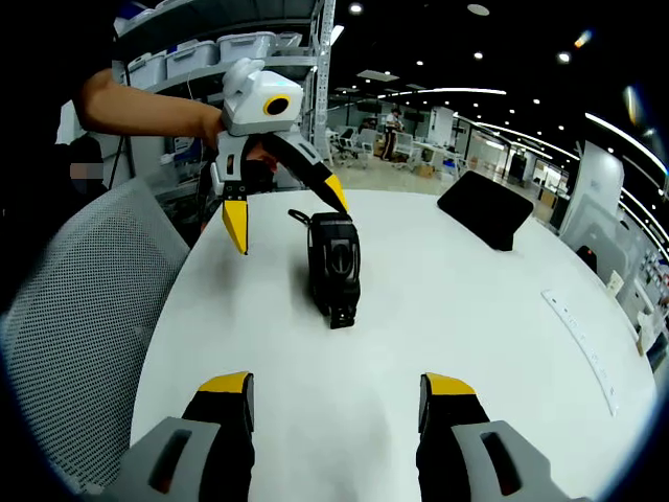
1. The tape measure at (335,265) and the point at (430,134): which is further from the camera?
the point at (430,134)
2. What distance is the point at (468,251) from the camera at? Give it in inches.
13.7 inches
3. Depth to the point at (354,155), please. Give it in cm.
348.6 centimetres
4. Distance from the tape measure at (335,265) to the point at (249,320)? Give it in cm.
10.1 centimetres
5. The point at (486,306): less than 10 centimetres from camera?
no
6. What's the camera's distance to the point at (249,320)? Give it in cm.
20.2 centimetres
